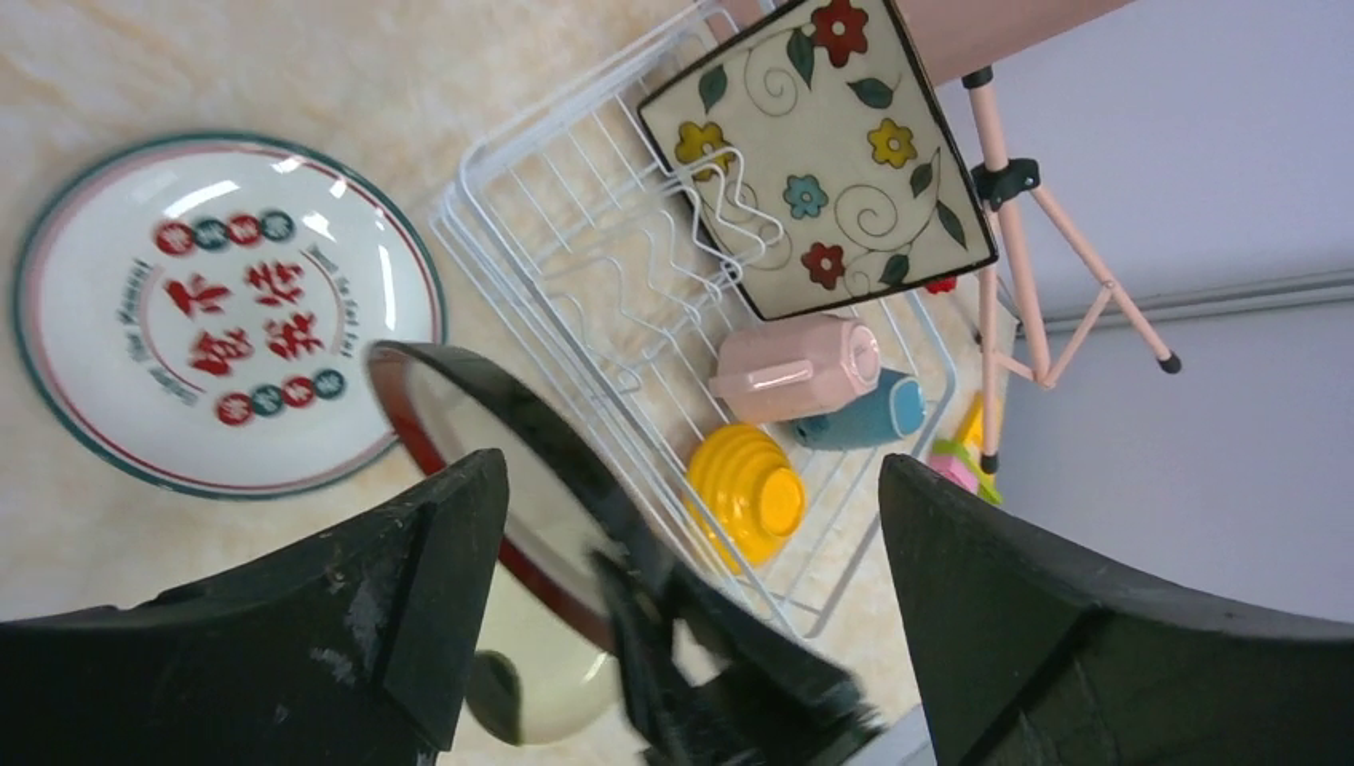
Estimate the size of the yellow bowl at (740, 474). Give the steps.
True size ≈ 10.2 cm
Opposite edges: (711, 434), (787, 538)
Size in pixels = √((787 - 711)² + (538 - 434)²) = 129 px
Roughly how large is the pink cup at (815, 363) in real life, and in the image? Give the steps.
True size ≈ 13.1 cm
Opposite edges: (711, 385), (877, 351)
Size in pixels = √((877 - 711)² + (385 - 351)²) = 169 px
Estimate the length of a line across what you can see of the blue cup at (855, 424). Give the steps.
True size ≈ 10.6 cm
Opposite edges: (813, 448), (921, 388)
Size in pixels = √((921 - 813)² + (448 - 388)²) = 124 px
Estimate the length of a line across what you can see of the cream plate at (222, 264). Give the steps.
True size ≈ 19.4 cm
Opposite edges: (142, 477), (304, 149)
Size in pixels = √((304 - 142)² + (477 - 149)²) = 366 px
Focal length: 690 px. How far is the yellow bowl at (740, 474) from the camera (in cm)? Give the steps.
Depth = focal length · true size / size in pixels = 690 · 10.2 / 129 = 54.6 cm
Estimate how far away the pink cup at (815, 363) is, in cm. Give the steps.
Depth = focal length · true size / size in pixels = 690 · 13.1 / 169 = 53.5 cm
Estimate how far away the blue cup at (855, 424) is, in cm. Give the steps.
Depth = focal length · true size / size in pixels = 690 · 10.6 / 124 = 59.0 cm
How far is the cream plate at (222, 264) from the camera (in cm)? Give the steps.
Depth = focal length · true size / size in pixels = 690 · 19.4 / 366 = 36.6 cm
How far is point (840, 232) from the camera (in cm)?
52.6
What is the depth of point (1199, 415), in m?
0.814
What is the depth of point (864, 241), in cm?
51.9
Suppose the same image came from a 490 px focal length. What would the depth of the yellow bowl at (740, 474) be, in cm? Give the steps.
Depth = focal length · true size / size in pixels = 490 · 10.2 / 129 = 38.7 cm
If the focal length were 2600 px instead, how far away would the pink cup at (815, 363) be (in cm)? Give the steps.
Depth = focal length · true size / size in pixels = 2600 · 13.1 / 169 = 201.5 cm
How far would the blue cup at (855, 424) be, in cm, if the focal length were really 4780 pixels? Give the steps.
Depth = focal length · true size / size in pixels = 4780 · 10.6 / 124 = 408.6 cm
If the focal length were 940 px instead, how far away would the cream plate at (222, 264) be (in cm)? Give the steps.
Depth = focal length · true size / size in pixels = 940 · 19.4 / 366 = 49.8 cm
